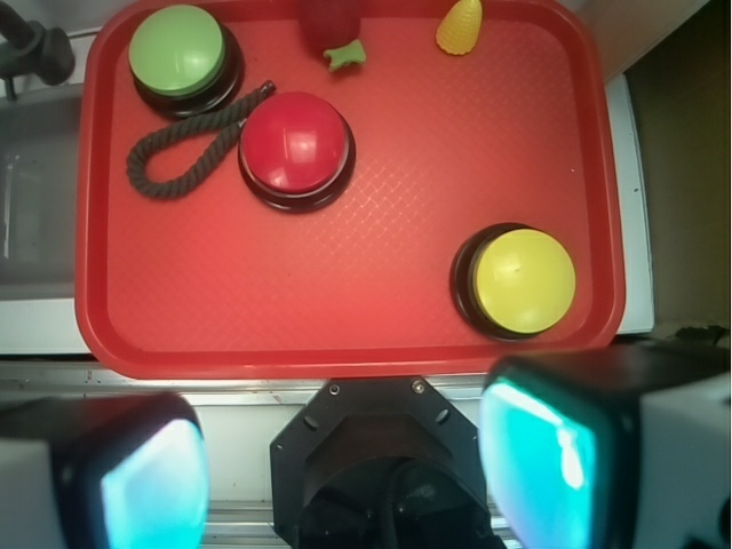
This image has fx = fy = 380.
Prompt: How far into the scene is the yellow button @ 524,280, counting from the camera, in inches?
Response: It's roughly 9.9 in from the lens.

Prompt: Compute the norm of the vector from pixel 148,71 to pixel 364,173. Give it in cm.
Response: approx 17.3 cm

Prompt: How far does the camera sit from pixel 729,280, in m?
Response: Close to 0.233 m.

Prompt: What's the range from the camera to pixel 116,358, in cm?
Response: I'd estimate 26.8 cm.

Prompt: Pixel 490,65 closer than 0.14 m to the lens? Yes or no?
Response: No

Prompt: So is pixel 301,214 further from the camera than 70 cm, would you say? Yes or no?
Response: No

